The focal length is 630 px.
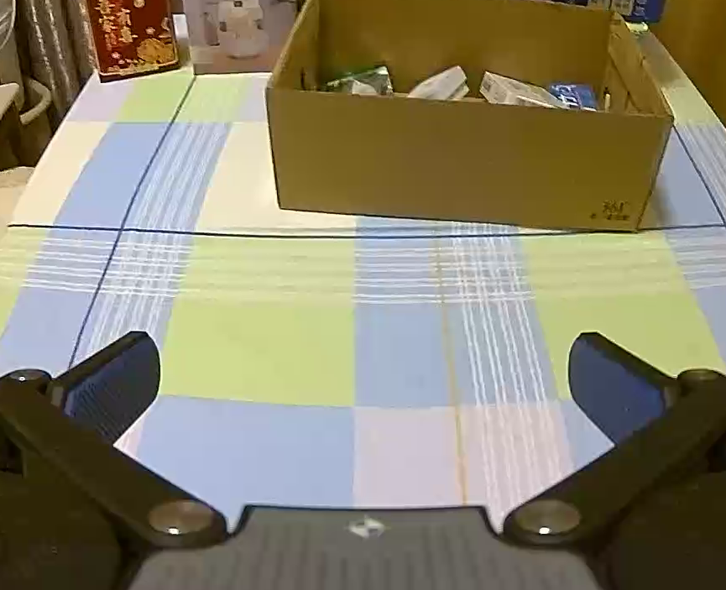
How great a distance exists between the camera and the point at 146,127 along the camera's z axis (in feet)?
2.133

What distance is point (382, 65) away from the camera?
2.172ft

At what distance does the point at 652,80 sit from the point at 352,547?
532mm

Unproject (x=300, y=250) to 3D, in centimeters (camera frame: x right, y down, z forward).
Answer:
(-5.4, -3.8, 53.7)

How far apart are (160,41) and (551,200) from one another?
49.6cm

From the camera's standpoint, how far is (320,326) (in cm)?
48.3

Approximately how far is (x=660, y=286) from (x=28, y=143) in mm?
1621

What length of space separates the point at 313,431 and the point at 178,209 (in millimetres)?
265

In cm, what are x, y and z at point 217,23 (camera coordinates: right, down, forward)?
(-17.2, -31.2, 66.8)

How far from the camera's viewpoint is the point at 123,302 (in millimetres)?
492

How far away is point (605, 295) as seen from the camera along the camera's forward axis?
50.0 cm

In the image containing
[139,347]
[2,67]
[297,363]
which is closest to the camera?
[139,347]

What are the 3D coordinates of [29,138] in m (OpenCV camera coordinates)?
(-0.940, -0.405, 1.543)

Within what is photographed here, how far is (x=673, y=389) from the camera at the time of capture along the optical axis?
96 millimetres

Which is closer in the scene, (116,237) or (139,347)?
(139,347)

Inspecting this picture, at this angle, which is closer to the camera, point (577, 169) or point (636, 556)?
point (636, 556)

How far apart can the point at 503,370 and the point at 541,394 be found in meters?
0.034

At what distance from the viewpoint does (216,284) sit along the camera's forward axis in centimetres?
50.9

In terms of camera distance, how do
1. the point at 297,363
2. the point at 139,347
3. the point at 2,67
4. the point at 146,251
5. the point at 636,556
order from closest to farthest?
the point at 636,556 < the point at 139,347 < the point at 297,363 < the point at 146,251 < the point at 2,67

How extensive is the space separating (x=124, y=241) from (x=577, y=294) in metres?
0.397

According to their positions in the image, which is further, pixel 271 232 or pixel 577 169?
pixel 271 232

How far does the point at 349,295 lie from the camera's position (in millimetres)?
505

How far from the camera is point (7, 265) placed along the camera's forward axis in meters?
0.513
